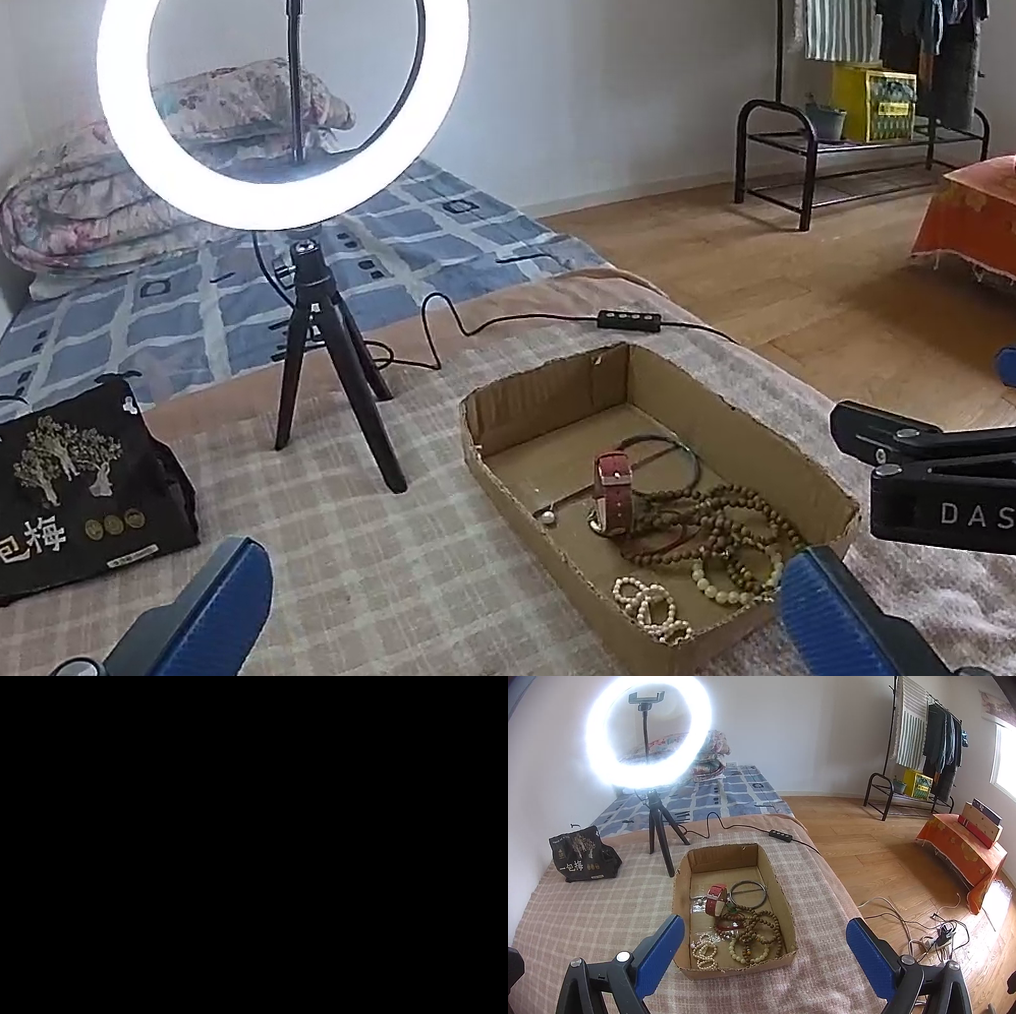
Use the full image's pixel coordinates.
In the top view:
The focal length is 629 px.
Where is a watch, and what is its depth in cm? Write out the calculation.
Pixel: (611, 485)
Opposite edges: (613, 450), (613, 538)
Span in the image = 538 − 450 = 88 px
True span ≈ 5.8 cm
Depth = focal length × true span ÷ span in the image = 629 × 5.8 ÷ 88 = 41.5 cm
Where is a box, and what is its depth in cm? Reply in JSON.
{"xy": [665, 662], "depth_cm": 28.8}
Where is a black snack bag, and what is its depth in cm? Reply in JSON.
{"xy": [45, 501], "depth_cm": 36.9}
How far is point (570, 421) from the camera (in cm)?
53.0
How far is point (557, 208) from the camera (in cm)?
202.6
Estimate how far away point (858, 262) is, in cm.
157.9
